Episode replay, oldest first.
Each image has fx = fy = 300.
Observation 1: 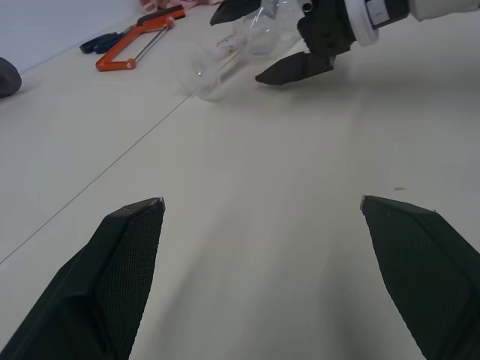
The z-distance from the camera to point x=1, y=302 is 0.17 m.
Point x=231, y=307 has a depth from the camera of 0.14 m.
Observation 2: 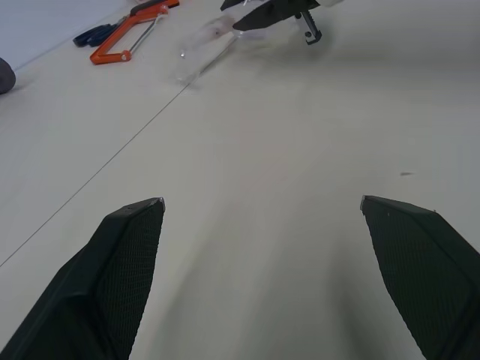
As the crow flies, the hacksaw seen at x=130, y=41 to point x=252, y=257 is 0.43 m.
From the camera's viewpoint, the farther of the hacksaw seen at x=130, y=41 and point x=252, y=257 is the hacksaw seen at x=130, y=41.
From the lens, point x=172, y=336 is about 0.13 m away.
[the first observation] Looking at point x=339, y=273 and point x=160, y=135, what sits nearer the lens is point x=339, y=273.
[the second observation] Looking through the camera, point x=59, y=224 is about 0.21 m away.
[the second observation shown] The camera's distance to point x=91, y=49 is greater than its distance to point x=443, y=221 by 0.41 m.
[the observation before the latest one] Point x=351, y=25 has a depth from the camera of 0.22 m.
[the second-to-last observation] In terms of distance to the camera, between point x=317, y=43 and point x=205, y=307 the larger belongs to point x=317, y=43.
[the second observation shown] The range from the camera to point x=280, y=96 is 0.25 m.
